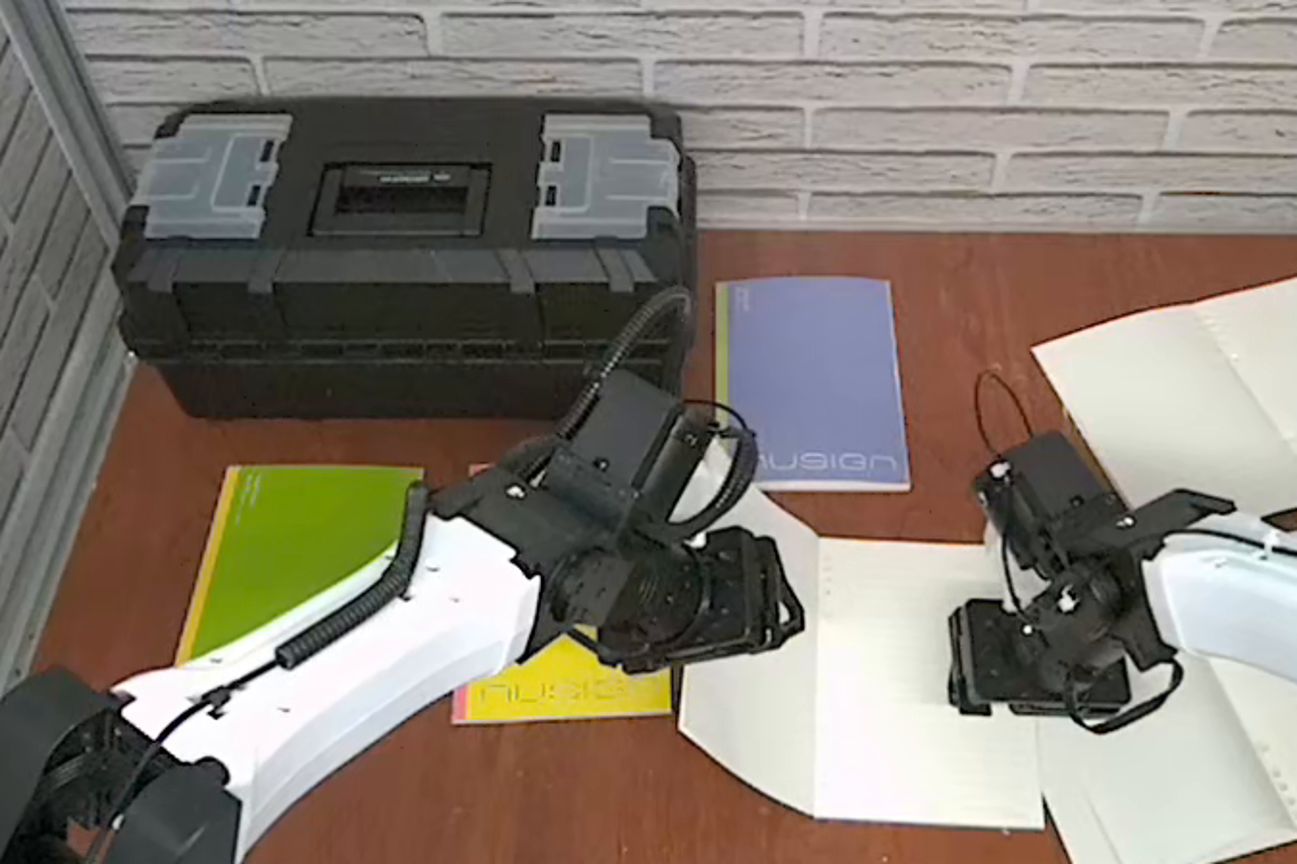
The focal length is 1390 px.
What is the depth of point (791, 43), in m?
1.134
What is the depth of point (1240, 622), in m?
0.637
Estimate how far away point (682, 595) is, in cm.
74.9
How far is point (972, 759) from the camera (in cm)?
92.0
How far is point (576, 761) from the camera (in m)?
0.925
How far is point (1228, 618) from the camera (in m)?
0.643
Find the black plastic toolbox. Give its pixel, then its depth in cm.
(299, 256), 97.2 cm
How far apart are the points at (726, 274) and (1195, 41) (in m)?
0.427
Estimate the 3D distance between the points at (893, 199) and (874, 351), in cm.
17.1
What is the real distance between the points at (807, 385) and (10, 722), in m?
0.732
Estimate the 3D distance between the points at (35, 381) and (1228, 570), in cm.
92.7
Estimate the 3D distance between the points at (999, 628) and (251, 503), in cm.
55.7
